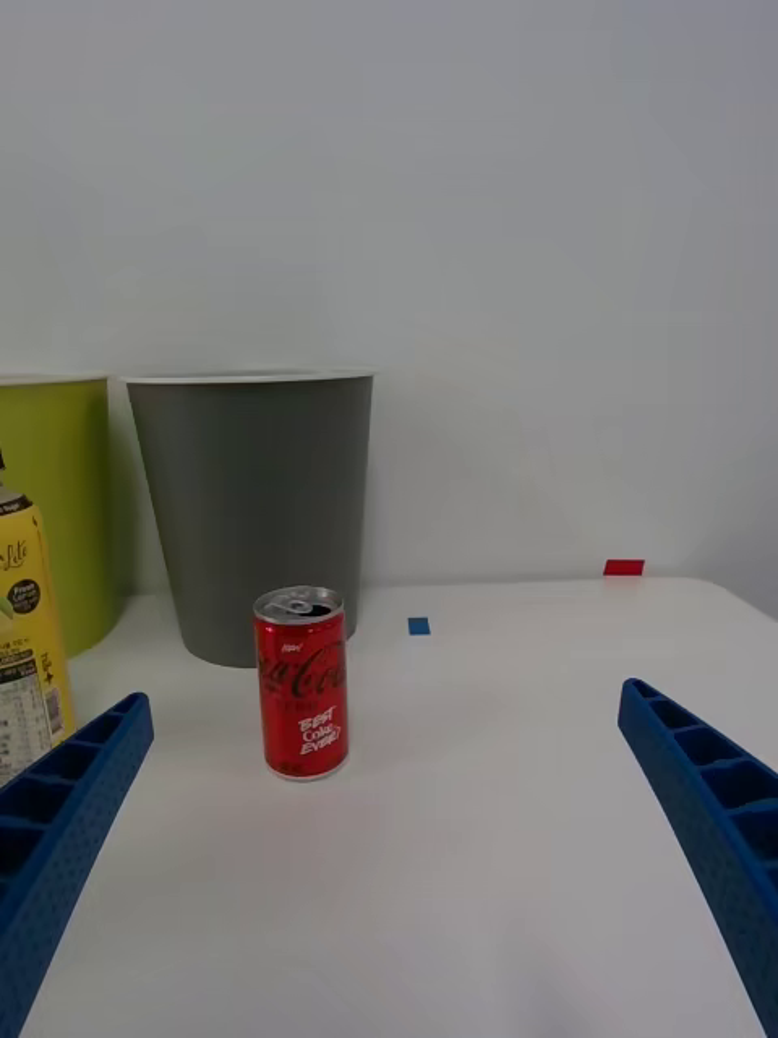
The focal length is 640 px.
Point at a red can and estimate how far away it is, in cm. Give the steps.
Position in the image: (302, 683)
Edges: (299, 586), (303, 779)
Size in the image = sqrt((303 - 299)^2 + (779 - 586)^2) = 193 px
True size ≈ 11.4 cm
Distance from the camera = focal length * true size / size in the image = 640 * 11.4 / 193 = 37.8 cm
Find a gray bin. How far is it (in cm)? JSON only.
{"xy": [252, 511], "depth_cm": 47.3}
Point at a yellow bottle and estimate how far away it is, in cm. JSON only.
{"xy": [25, 651], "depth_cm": 35.8}
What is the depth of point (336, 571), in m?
0.53
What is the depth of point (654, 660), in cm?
51.9
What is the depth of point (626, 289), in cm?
62.3
